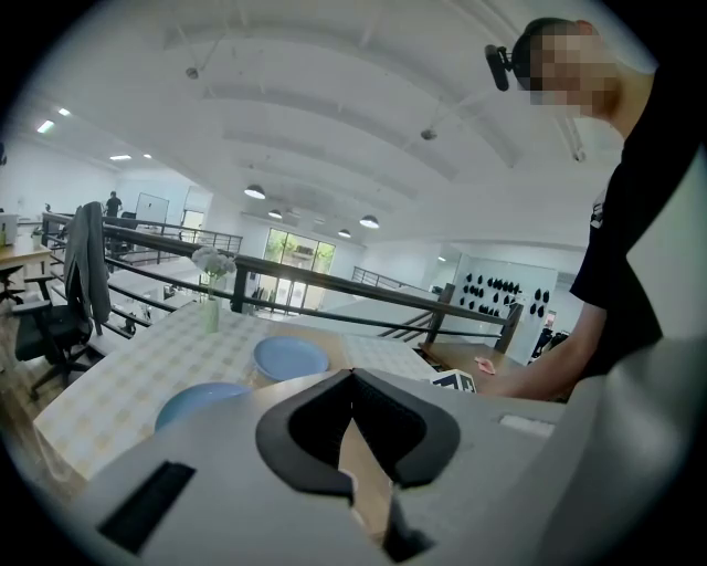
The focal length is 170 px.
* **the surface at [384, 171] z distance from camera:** 3.5 m
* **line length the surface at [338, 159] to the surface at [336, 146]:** 0.4 m
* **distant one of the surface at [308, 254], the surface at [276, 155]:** The surface at [308, 254]
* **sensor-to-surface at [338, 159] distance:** 3.4 m
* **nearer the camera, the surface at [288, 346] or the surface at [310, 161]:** The surface at [288, 346]
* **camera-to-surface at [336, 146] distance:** 3.0 m
